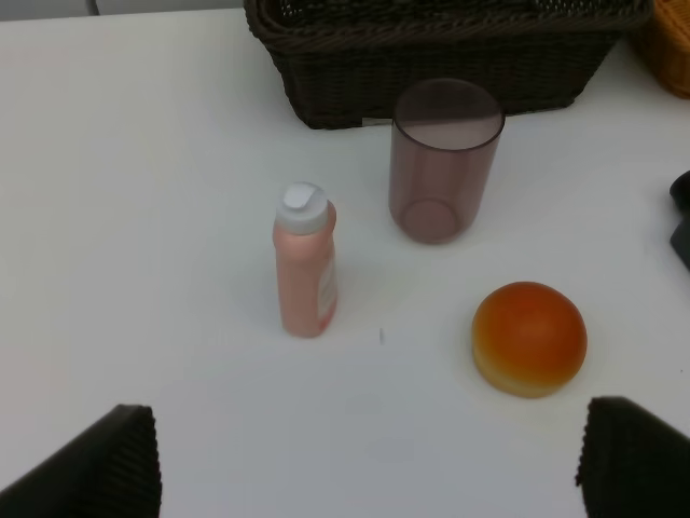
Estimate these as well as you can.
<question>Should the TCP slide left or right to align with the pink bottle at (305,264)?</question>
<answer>Looks like left.</answer>
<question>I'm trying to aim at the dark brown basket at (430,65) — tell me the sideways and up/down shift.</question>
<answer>It needs 5.8 centimetres to the right and 2.0 centimetres up.</answer>
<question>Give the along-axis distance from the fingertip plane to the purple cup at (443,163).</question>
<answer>Approximately 27.7 centimetres.</answer>
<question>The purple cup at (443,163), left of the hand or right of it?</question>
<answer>Hmm, right.</answer>
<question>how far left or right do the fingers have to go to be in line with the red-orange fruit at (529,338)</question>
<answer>Maybe 9.9 centimetres to the right.</answer>
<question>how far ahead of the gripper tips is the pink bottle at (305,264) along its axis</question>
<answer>Something like 22.2 centimetres.</answer>
